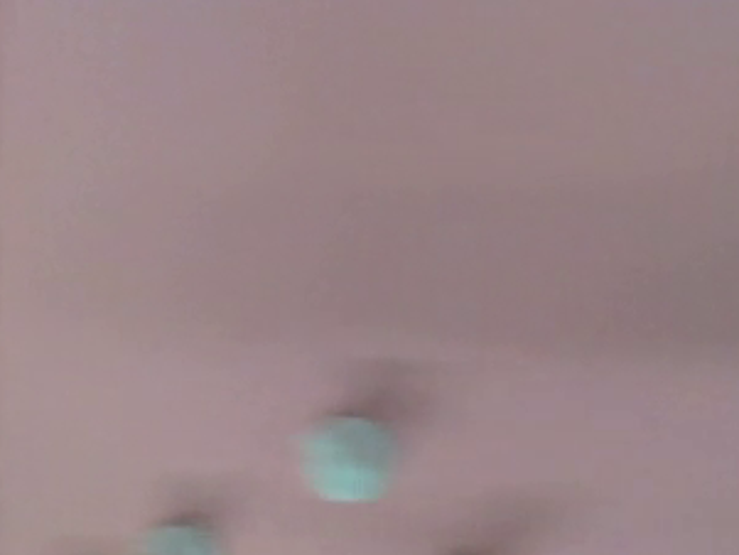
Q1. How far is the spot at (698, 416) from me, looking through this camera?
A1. 20.2 centimeters

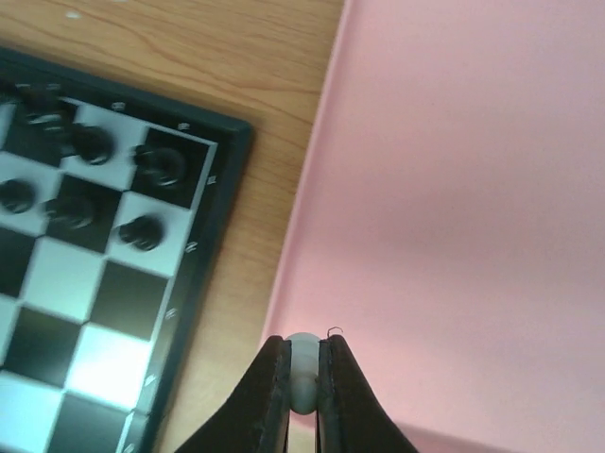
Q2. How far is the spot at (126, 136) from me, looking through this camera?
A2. 16.8 centimeters

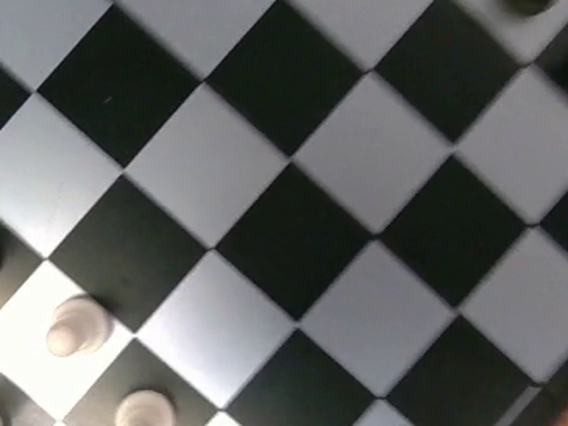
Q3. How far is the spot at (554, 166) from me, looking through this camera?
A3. 17.5 centimeters

